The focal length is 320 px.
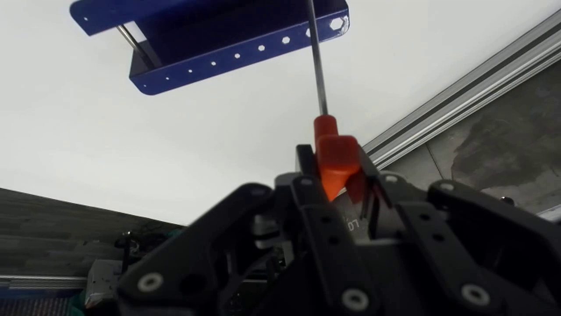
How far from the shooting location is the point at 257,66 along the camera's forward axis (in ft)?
1.263

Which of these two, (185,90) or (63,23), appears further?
(185,90)

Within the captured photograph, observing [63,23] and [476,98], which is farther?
[476,98]

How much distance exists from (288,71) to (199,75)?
0.493 feet

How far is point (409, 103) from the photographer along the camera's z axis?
482 mm

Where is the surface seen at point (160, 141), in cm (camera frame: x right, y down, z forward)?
(-17.6, -2.5, 46.5)

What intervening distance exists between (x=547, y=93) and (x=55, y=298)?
344.5 centimetres

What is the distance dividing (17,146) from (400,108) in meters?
0.545

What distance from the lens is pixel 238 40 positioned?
0.254 metres

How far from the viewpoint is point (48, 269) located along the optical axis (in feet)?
8.828

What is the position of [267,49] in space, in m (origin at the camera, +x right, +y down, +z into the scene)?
(-0.012, -0.088, 0.260)

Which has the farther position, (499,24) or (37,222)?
(37,222)

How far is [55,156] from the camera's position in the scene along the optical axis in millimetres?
460

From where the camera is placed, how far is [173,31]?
28.1 centimetres

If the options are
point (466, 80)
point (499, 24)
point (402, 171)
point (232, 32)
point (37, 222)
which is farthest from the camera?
point (37, 222)

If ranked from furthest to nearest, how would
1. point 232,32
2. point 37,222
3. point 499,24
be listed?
point 37,222 > point 499,24 > point 232,32

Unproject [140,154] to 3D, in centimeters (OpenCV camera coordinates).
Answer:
(-21.1, -0.7, 48.0)

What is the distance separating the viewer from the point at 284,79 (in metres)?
0.406

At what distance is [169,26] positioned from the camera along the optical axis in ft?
0.923

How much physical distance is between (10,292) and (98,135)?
3.082m

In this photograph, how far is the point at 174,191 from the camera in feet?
1.874

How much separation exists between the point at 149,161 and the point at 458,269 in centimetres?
48.9

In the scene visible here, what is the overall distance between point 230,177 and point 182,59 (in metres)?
0.323
